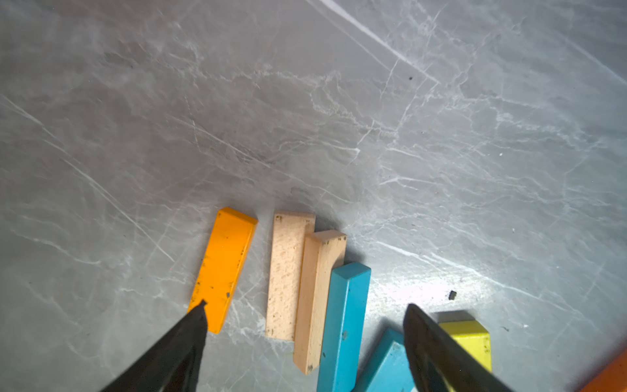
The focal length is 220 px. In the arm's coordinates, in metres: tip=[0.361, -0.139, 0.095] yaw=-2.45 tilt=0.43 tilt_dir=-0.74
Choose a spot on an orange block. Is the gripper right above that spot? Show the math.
Orange block: at (224, 268)
Going straight down, the gripper lands at: (312, 270)
Error right in the picture: about -0.065 m
Error up in the picture: about -0.003 m
Picture right, in the arm's axes = (cos(yaw), sin(yaw)) = (cos(-2.45), sin(-2.45)) = (-0.770, -0.638)
Picture up, in the arm's axes = (-sin(yaw), cos(yaw)) = (0.638, -0.770)
Move = error right * picture right + error up * picture up = -0.065 * (-0.770, -0.638) + (-0.003) * (0.638, -0.770) = (0.048, 0.044) m
Goal = tip + move = (0.361, -0.139) + (0.048, 0.044) = (0.409, -0.095) m
Length of the move = sqrt(0.048^2 + 0.044^2) = 0.065 m
Lined up (within 0.02 m)? 0.065 >= 0.02, so no
